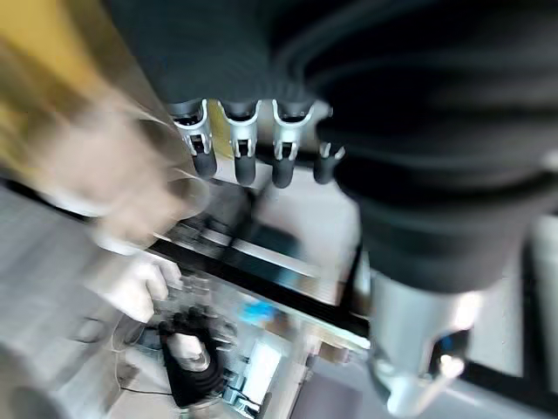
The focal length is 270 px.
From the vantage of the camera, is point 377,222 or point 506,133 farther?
point 377,222

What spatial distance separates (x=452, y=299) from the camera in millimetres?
70

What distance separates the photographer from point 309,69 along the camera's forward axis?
0.195 feet

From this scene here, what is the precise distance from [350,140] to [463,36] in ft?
0.09

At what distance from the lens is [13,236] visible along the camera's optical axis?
61.6 cm

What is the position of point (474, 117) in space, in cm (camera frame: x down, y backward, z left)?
(-1.8, -4.5, -3.2)

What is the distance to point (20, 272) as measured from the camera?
64.3 cm

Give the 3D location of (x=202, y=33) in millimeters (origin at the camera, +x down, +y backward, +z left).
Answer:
(-45, -63, 19)

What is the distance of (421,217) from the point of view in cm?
5.7

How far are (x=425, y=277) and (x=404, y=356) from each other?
0.128 feet

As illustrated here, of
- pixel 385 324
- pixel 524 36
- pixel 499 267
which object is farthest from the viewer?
pixel 385 324

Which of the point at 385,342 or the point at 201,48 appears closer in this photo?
the point at 201,48

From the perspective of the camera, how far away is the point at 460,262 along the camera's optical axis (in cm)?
6.0

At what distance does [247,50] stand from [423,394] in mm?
136

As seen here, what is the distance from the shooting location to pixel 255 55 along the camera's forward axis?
2.51 inches

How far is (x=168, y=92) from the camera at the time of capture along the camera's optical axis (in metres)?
0.09

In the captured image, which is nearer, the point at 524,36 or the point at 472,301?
the point at 524,36

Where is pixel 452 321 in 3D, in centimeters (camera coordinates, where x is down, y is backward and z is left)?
(2.6, -7.3, -4.6)

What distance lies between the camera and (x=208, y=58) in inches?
2.78

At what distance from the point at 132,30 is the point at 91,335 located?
1.05 meters

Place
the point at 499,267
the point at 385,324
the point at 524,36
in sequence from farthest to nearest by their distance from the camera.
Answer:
the point at 385,324 > the point at 499,267 > the point at 524,36

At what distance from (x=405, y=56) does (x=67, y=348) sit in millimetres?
1068

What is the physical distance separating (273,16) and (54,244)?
88.5cm
